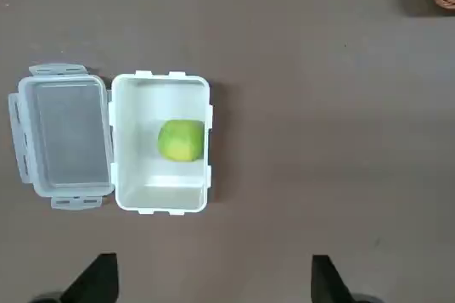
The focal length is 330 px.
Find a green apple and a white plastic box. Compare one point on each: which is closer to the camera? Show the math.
Green apple: pixel (180, 140), depth ≈ 53.4 cm
White plastic box: pixel (64, 115), depth ≈ 60.9 cm
Compare the depths: 53.4 < 60.9
Closer to the camera: green apple
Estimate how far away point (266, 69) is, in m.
0.597
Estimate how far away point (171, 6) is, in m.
0.574
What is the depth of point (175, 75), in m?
0.500
